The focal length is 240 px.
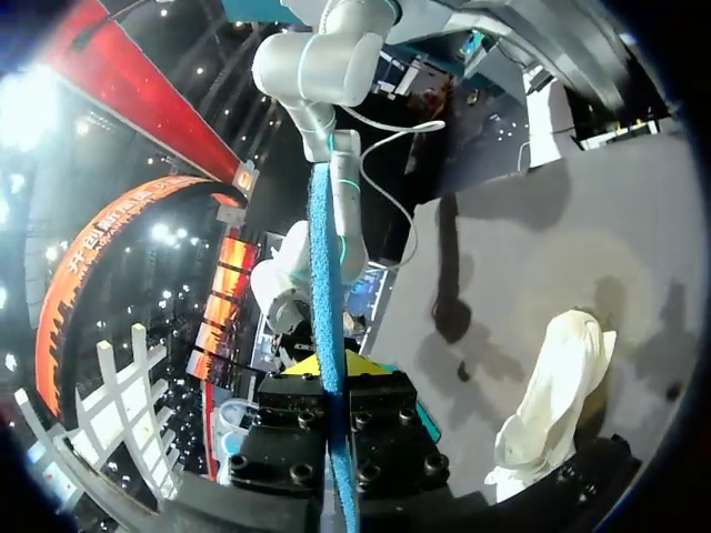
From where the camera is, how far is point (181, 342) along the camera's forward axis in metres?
5.684

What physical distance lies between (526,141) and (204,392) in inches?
336.40

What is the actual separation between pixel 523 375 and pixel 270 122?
813.7 centimetres

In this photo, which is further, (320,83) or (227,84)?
(227,84)

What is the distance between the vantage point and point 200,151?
4331 millimetres

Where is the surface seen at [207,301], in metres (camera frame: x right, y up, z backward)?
(-4.183, -1.066, -6.077)

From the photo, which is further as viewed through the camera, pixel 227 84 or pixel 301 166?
pixel 227 84

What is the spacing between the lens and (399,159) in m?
2.380

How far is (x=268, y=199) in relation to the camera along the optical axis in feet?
6.966

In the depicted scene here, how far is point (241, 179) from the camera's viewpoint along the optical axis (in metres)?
6.303

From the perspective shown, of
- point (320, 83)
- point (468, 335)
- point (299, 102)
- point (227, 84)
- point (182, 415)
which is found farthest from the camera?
point (182, 415)

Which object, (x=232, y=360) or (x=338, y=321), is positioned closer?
(x=338, y=321)

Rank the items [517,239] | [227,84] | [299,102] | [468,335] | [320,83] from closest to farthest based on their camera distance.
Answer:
[320,83] < [299,102] < [517,239] < [468,335] < [227,84]

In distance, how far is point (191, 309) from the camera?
5.985 meters

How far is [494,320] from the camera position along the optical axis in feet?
1.266

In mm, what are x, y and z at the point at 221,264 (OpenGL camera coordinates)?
(-3622, 26, -6100)

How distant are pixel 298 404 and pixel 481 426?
426mm

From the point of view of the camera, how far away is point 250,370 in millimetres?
6037

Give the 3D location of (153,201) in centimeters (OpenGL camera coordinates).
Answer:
(-377.2, 125.1, -329.9)

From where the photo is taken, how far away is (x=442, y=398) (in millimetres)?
449

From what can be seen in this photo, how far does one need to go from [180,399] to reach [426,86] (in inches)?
396.51

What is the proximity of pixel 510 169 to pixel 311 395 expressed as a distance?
1.898 metres

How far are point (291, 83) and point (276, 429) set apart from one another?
37.9cm
